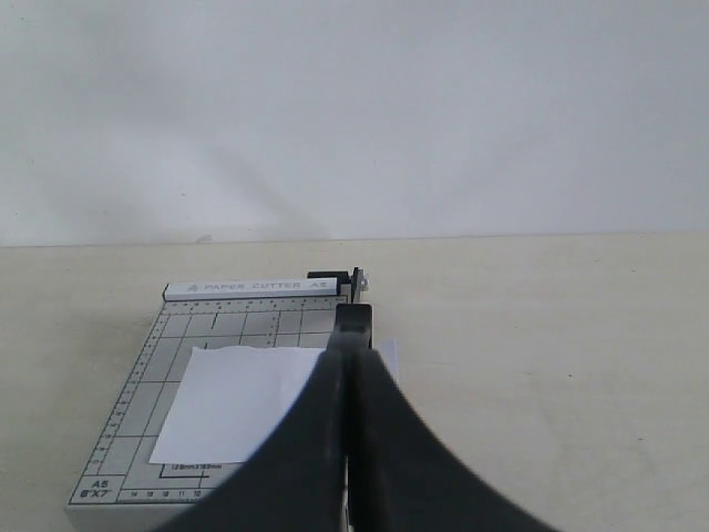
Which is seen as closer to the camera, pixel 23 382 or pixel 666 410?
pixel 666 410

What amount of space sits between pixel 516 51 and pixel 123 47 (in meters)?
0.383

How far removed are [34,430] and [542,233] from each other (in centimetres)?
53.7

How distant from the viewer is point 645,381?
1.469 feet

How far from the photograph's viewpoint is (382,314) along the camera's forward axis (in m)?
0.535

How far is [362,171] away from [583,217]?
0.837ft

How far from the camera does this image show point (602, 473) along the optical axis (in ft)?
1.257

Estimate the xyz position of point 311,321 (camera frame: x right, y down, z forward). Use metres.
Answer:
(-0.032, 0.075, 0.476)

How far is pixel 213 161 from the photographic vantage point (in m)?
0.610

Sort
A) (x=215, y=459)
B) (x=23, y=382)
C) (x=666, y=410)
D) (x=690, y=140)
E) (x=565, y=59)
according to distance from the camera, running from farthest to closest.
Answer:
(x=690, y=140)
(x=565, y=59)
(x=23, y=382)
(x=666, y=410)
(x=215, y=459)

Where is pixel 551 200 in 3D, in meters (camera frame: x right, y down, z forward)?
(0.225, -0.039, 0.613)

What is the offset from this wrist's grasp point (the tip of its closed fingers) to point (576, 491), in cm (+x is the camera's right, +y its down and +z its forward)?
(15.3, 13.8, 25.3)

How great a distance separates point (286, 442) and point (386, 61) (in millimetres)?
501

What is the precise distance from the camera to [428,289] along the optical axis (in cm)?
56.5

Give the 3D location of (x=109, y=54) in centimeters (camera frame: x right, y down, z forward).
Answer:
(-23.9, -18.0, 55.1)

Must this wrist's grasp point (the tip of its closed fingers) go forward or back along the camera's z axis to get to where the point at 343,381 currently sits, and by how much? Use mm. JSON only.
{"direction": "back", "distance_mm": 19}

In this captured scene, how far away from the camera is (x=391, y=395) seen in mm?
96

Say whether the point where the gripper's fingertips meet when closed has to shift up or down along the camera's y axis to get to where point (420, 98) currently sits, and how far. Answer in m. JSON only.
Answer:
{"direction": "up", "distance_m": 0.173}

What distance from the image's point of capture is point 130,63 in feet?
1.821

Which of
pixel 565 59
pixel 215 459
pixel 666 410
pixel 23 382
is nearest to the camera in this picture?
pixel 215 459

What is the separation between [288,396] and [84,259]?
1.220ft

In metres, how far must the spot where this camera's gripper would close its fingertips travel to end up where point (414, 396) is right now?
0.346

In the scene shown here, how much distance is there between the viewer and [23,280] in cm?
62.1

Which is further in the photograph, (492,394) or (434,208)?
(434,208)

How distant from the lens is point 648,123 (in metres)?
0.557

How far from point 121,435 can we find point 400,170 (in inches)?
14.62

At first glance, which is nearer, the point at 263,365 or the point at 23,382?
the point at 263,365
